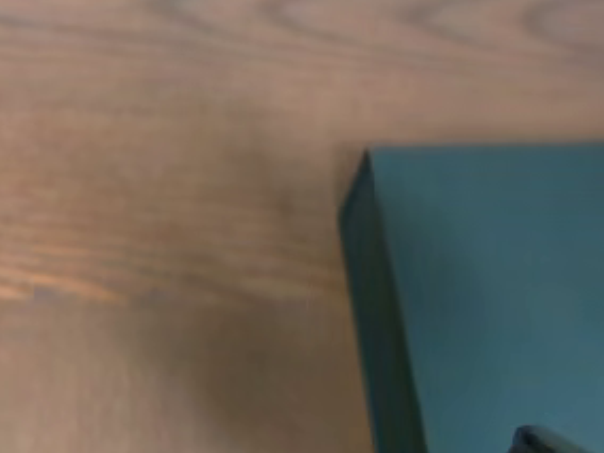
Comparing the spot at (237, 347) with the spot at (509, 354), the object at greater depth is the spot at (237, 347).
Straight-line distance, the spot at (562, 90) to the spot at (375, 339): 26.8 centimeters.
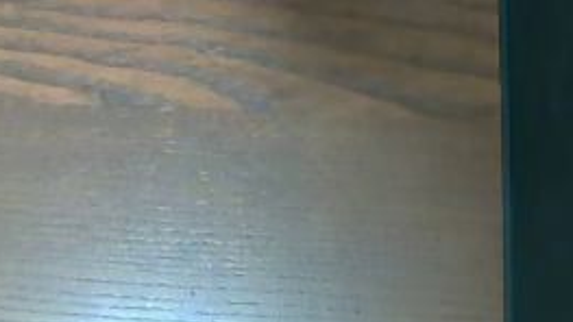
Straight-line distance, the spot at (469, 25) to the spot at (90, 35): 15.9 centimeters.
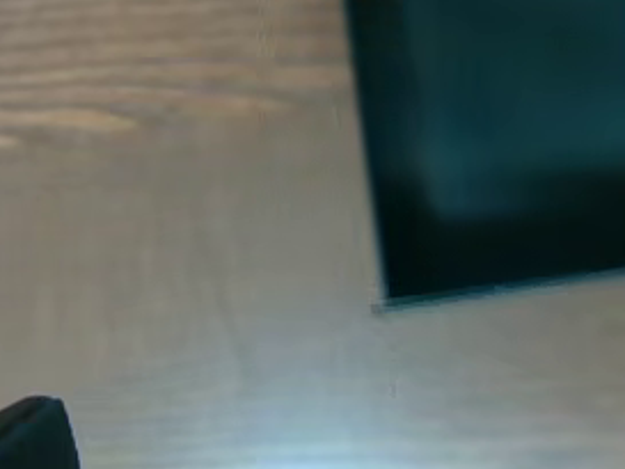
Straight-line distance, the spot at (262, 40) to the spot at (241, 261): 11.0 centimeters.
